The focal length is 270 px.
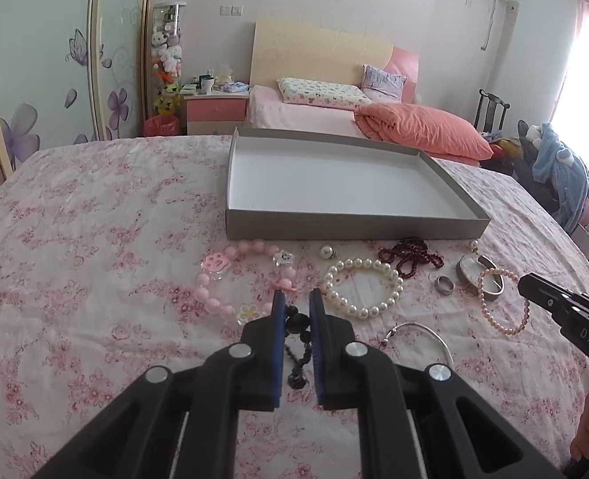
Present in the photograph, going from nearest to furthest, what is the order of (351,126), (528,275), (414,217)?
1. (528,275)
2. (414,217)
3. (351,126)

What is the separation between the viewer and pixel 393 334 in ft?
0.640

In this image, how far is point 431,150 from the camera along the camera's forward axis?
3.879ft

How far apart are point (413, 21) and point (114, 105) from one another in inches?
100.54

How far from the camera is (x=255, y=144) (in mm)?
390

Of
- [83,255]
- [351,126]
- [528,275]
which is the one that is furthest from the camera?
[351,126]

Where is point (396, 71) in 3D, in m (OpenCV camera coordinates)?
(0.906, -1.491, 1.969)

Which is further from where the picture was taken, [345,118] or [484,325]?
[345,118]

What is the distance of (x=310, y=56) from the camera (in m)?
1.831

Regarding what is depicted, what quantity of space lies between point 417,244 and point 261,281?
0.176 meters

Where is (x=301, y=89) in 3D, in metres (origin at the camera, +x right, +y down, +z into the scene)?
(0.046, -1.036, 1.686)

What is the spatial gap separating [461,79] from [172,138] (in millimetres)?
3096

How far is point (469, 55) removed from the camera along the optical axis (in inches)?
77.09

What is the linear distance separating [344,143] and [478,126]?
8.715ft

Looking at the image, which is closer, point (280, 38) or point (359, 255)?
point (359, 255)

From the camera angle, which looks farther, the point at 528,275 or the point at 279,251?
the point at 279,251

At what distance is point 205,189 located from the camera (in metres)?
0.307

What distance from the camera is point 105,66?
102.9cm

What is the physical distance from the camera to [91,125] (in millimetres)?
1073

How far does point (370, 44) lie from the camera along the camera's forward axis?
71.39 inches

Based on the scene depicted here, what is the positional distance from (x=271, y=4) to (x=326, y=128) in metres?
1.274

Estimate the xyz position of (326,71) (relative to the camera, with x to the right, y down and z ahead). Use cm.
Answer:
(26.2, -138.4, 192.6)

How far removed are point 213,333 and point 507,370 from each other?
260mm
